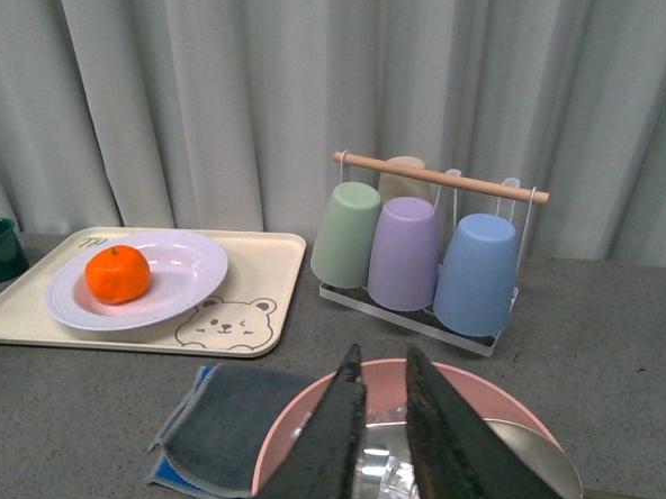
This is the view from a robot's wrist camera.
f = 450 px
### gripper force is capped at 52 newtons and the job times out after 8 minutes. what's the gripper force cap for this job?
52 newtons

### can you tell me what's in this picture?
a dark tabletop in front of grey curtains holds a tray with a plate and an orange fruit, a rack of pastel cups, a folded cloth and a pink round dish, with dark gripper fingers at the bottom.

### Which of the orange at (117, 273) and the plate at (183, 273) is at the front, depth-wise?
orange

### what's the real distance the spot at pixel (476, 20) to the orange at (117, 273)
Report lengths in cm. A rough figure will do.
55

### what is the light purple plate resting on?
it's resting on a cream tray with a bear face drawn on it.

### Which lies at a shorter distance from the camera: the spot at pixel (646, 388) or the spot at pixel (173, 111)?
spot at pixel (646, 388)

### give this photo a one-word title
tableware

